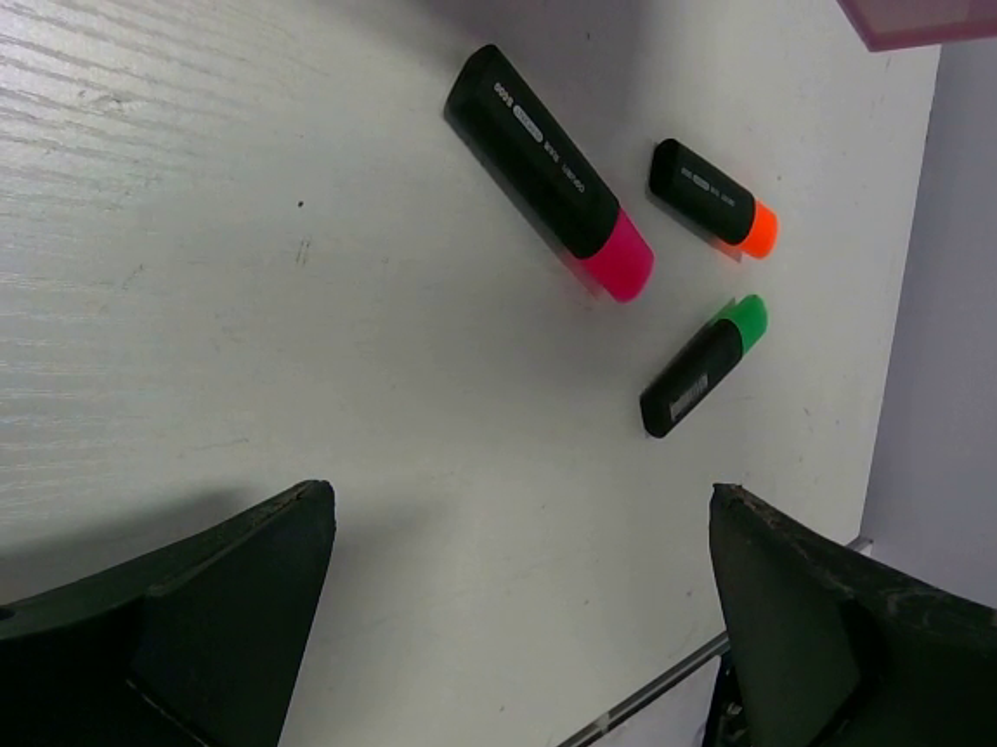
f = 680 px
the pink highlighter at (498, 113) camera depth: 0.20 m
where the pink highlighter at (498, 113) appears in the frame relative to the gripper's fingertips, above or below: above
